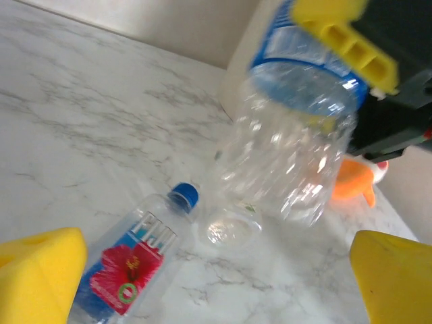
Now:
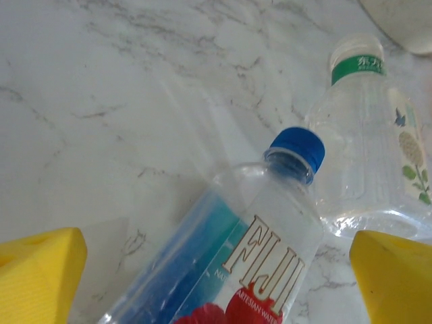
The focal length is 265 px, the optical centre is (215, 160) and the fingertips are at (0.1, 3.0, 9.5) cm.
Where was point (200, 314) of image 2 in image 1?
[119, 248]
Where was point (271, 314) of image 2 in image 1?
[156, 254]
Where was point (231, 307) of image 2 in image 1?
[135, 248]
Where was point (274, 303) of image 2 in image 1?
[158, 250]
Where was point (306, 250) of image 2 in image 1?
[177, 229]
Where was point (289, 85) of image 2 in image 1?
[189, 169]
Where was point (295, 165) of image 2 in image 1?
[180, 200]
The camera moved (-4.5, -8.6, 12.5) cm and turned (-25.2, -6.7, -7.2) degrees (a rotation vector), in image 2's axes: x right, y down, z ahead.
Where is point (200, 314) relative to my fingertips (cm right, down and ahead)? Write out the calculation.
Same point in image 1: (119, 248)
Lens distortion: small
Corrected for the turn = (119, 248) rotated by (25.2, 6.7, 7.2) degrees = (153, 118)
Shift in y = 118 - 314 = -196 px
Pixels from centre = 118 - 160 = -42 px
Depth = (focal length × move down - pixels from centre × move ahead) / shift = (265 × (-8.6) - (-42) × 12.5) / (-196) = (-2279 - (-525)) / (-196) = -1754 / (-196) = 8.9 cm
Right of the camera = (x - centre x) × depth / focal length = (200 - 215) × 8.9 / 265 = -0.5 cm
Down from the camera = (y - centre y) × depth / focal length = (314 - 160) × 8.9 / 265 = 5.2 cm
Offset = (right, down, depth) - fingertips = (-0.5, 5.2, 8.9) - (0.1, 3.0, 9.5) = (-0.6, 2.2, -0.6) cm
Between the fingers? maybe
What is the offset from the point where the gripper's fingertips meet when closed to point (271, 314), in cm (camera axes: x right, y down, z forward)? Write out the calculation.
Same point in image 1: (156, 254)
Lens distortion: small
Corrected for the turn = (156, 254) rotated by (25.2, 6.7, 7.2) degrees = (187, 128)
Shift in y = 128 - 314 = -186 px
Pixels from centre = 128 - 160 = -32 px
Depth = (focal length × move down - pixels from centre × move ahead) / shift = (265 × (-8.6) - (-32) × 12.5) / (-186) = (-2279 - (-400)) / (-186) = -1879 / (-186) = 10.1 cm
Right of the camera = (x - centre x) × depth / focal length = (271 - 215) × 10.1 / 265 = 2.1 cm
Down from the camera = (y - centre y) × depth / focal length = (314 - 160) × 10.1 / 265 = 5.9 cm
Offset = (right, down, depth) - fingertips = (2.1, 5.9, 10.1) - (0.1, 3.0, 9.5) = (2.0, 2.9, 0.6) cm
Between the fingers? no
